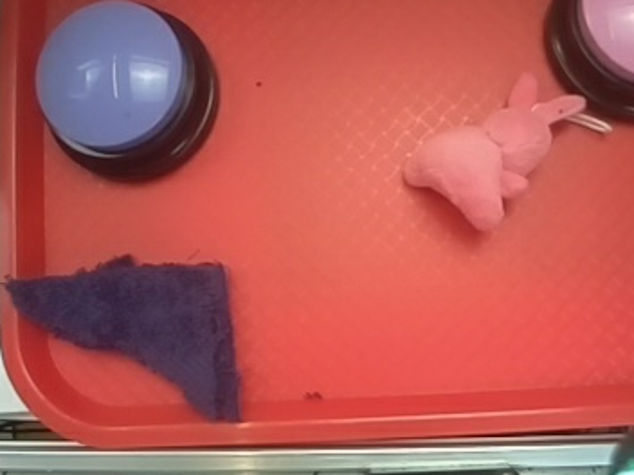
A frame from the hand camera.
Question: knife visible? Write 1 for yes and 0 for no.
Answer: 0

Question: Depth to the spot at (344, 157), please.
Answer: Around 30.1 centimetres

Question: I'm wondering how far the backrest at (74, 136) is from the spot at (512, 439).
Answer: Can't see any backrest

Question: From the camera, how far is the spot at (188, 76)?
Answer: Around 29.1 centimetres

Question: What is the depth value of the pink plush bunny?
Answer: Around 25.9 centimetres

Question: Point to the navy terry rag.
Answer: (146, 321)

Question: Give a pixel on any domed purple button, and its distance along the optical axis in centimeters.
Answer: (116, 76), 28.2 centimetres

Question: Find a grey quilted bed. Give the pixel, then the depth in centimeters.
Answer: No grey quilted bed visible

